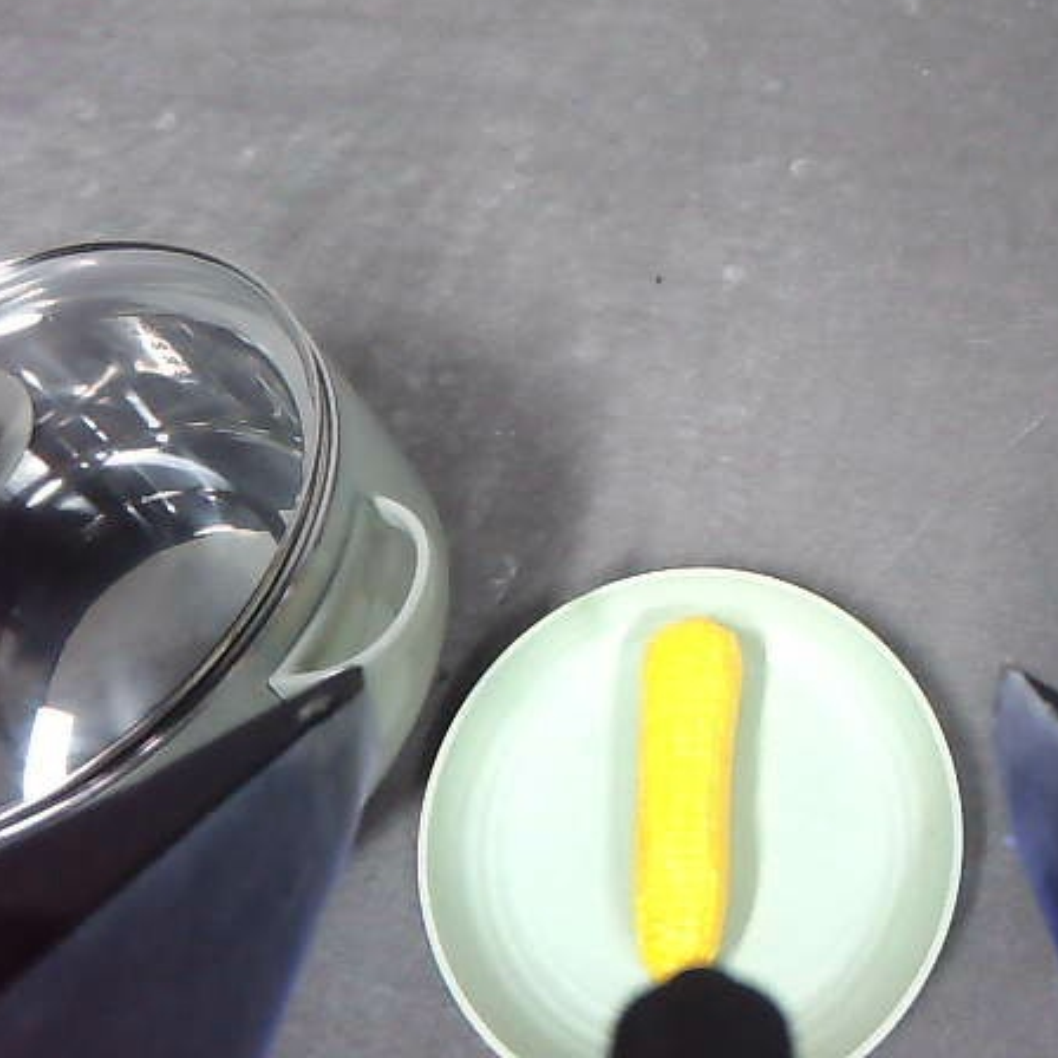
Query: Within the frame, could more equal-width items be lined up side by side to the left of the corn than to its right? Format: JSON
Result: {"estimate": "yes"}
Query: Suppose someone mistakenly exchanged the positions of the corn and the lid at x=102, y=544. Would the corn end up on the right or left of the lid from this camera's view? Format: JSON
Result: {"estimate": "left"}
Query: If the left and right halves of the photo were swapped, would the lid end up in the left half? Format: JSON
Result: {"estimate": "no"}
